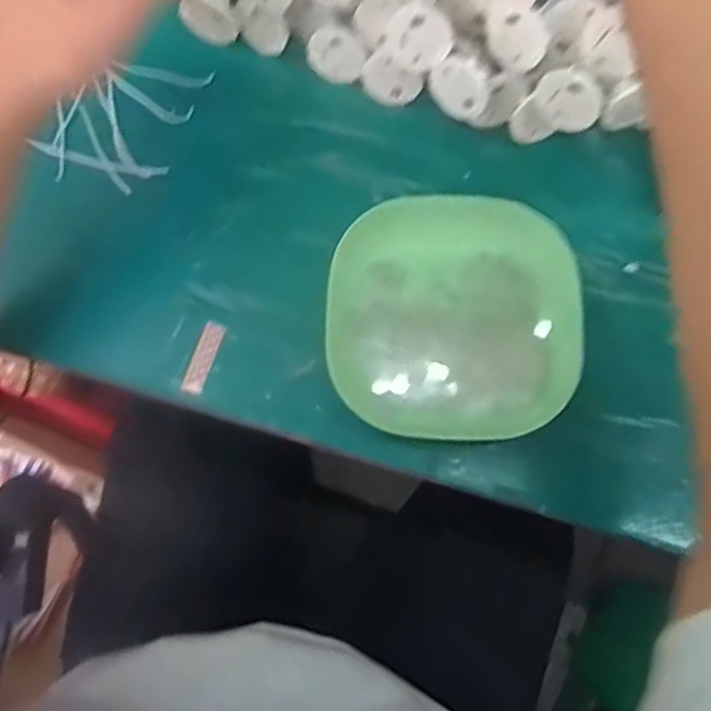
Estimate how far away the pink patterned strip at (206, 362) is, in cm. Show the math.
Opposite edges: (217, 323), (188, 393)
Real size ~ 4.6 cm
Size in the image = sqrt((217 - 188)**2 + (393 - 323)**2) = 76 px
Focal length ~ 640 px
Depth = focal length * real size / size in the image = 640 * 4.6 / 76 = 38.7 cm
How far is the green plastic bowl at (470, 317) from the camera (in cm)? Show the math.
Opposite edges: (324, 317), (583, 317)
Real size ~ 15.3 cm
Size in the image = 583 - 324 = 259 px
Depth = focal length * real size / size in the image = 640 * 15.3 / 259 = 37.8 cm
